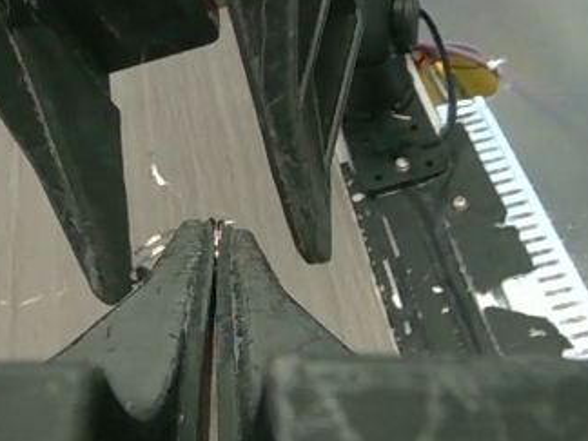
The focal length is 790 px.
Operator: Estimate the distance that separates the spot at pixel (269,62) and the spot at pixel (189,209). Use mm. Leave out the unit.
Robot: 483
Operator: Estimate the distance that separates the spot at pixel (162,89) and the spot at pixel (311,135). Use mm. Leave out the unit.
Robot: 583
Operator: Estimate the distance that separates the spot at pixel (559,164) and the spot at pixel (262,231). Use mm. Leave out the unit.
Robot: 229
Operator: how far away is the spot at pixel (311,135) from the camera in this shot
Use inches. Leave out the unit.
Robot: 7.3
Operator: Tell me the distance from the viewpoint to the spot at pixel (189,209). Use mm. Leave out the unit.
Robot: 646
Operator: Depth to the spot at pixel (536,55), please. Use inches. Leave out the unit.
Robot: 26.5
